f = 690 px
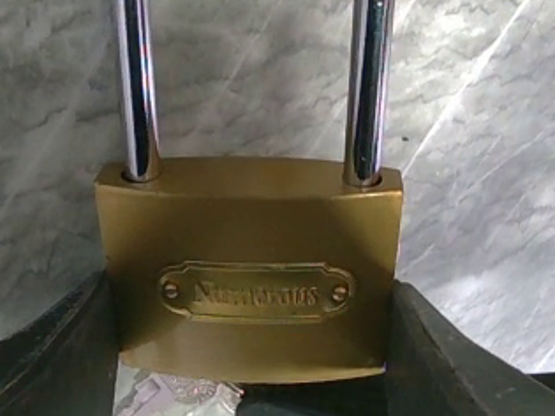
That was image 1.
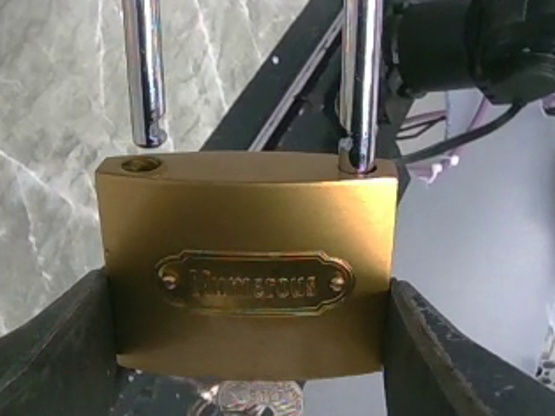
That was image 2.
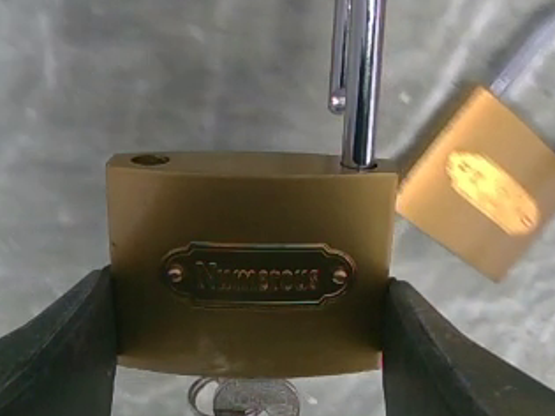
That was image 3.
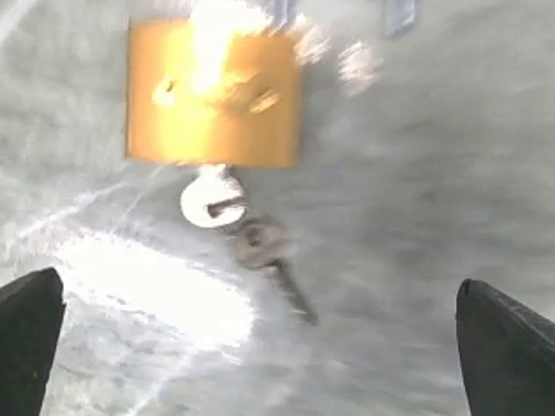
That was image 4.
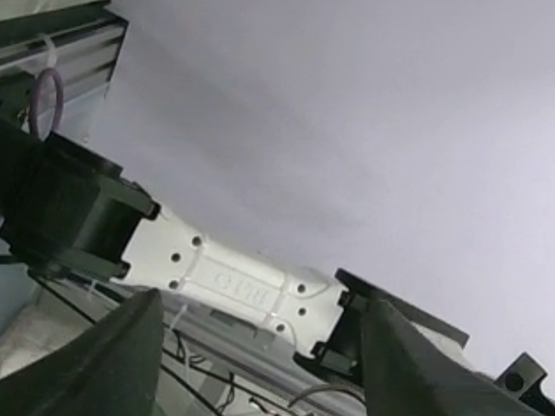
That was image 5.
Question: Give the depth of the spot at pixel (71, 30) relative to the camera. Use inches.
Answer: Relative to the camera, the spot at pixel (71, 30) sits at a depth of 25.1in.

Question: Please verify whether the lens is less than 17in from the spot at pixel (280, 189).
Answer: No.

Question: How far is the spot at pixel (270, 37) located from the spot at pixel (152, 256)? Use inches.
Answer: A straight line from the spot at pixel (270, 37) to the spot at pixel (152, 256) would be 12.5in long.

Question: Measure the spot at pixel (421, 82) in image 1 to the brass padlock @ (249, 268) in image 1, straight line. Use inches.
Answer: The spot at pixel (421, 82) in image 1 and the brass padlock @ (249, 268) in image 1 are 3.2in apart.

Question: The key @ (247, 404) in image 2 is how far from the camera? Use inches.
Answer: Looking through the camera, the key @ (247, 404) in image 2 is about 6.4in away.

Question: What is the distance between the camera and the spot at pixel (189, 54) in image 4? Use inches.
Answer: The z-distance from the camera to the spot at pixel (189, 54) in image 4 is 8.7in.

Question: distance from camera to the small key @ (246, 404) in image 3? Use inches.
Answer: The distance from the camera to the small key @ (246, 404) in image 3 is 6.6in.

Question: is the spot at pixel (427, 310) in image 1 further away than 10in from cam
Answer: No.

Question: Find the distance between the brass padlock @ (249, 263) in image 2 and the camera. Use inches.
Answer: Relative to the camera, the brass padlock @ (249, 263) in image 2 sits at a depth of 5.2in.

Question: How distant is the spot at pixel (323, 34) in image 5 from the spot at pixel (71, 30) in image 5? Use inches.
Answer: From the spot at pixel (71, 30) in image 5 to the spot at pixel (323, 34) in image 5 it is 9.6in.

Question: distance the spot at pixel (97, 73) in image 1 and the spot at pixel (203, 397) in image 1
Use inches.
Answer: The estimated distance from the spot at pixel (203, 397) in image 1 to the spot at pixel (97, 73) in image 1 is 4.2in.

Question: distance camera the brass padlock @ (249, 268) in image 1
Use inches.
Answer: From where the picture was taken, the brass padlock @ (249, 268) in image 1 is about 5.2in away.

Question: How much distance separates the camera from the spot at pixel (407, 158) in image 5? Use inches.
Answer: The spot at pixel (407, 158) in image 5 appears at a camera distance of 28.6in.

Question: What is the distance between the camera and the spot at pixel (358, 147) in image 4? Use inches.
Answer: Seen from the camera, the spot at pixel (358, 147) in image 4 lies at a depth of 9.6in.

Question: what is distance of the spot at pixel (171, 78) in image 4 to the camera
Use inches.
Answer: Relative to the camera, the spot at pixel (171, 78) in image 4 sits at a depth of 8.7in.

